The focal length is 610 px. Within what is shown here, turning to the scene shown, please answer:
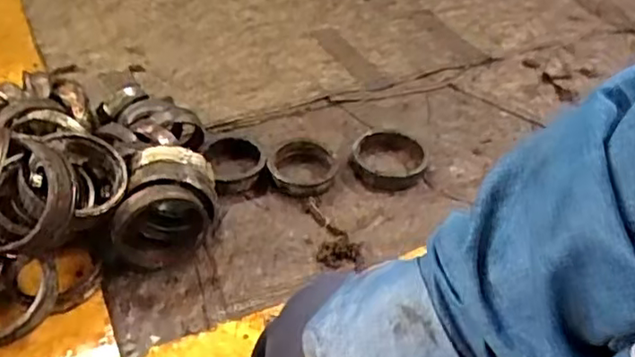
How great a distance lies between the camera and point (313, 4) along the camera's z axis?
4.328 ft

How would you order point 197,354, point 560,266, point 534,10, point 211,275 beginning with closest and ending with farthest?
point 560,266
point 197,354
point 211,275
point 534,10

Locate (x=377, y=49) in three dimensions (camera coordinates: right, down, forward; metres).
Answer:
(0.125, -0.269, 1.277)

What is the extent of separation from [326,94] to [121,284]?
1.738 ft

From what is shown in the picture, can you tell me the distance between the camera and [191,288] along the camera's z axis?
0.964m

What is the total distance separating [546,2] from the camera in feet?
4.595

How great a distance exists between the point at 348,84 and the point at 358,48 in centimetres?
10.4

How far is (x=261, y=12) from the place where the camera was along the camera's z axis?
1.332 metres

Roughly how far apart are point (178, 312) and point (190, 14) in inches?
28.72

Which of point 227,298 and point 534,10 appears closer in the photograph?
point 227,298

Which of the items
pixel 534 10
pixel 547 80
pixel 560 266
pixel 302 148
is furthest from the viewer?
pixel 534 10

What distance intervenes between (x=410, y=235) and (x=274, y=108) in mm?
376

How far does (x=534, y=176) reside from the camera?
298 millimetres

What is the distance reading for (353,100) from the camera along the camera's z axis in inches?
47.97

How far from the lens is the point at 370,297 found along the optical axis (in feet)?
1.153

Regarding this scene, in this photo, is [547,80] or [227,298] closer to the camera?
[227,298]

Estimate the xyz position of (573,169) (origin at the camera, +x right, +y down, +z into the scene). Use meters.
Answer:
(0.114, -0.004, 0.271)

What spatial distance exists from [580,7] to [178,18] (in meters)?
0.893

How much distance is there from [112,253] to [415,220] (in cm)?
50.2

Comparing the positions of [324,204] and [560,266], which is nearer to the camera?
[560,266]

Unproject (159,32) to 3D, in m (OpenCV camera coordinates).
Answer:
(-0.354, -0.325, 1.364)

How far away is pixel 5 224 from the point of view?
897 millimetres

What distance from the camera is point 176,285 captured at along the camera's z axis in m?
0.964
